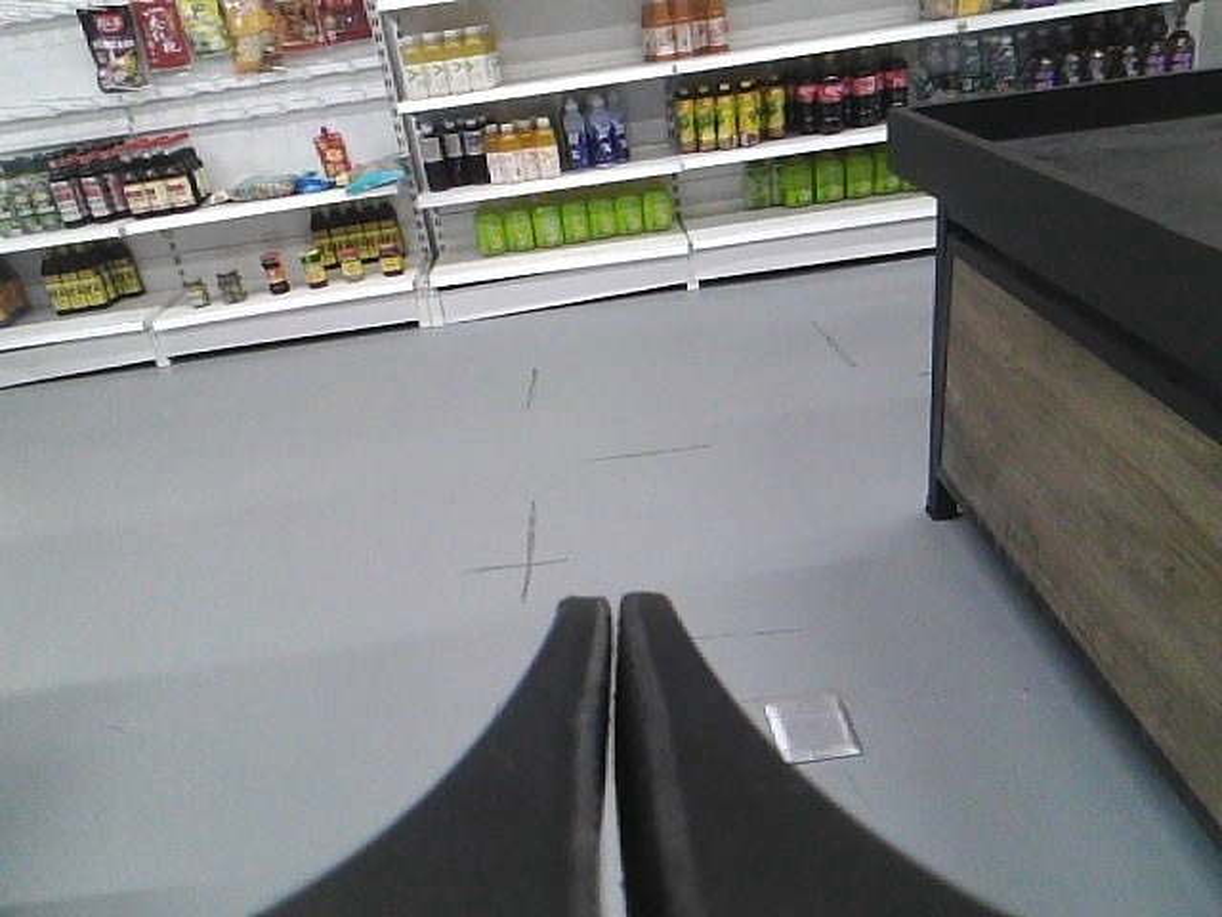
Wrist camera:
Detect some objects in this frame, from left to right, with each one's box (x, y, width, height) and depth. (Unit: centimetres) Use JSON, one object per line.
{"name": "white metal shelf", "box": [430, 229, 259, 59], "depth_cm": 329.8}
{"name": "green bottle", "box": [477, 208, 31, 48], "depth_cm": 330.7}
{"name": "green bottle", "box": [504, 206, 31, 46], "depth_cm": 330.0}
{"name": "green bottle", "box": [561, 199, 31, 46], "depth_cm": 331.3}
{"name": "green bottle", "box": [588, 197, 29, 44], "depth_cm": 330.5}
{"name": "green bottle", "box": [615, 193, 30, 42], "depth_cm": 330.3}
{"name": "green bottle", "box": [642, 187, 32, 46], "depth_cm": 330.6}
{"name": "green bottle", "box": [813, 151, 33, 53], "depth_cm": 332.5}
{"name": "green bottle", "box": [844, 147, 30, 52], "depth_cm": 330.4}
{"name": "black and wood counter", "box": [890, 71, 332, 756], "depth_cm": 119.6}

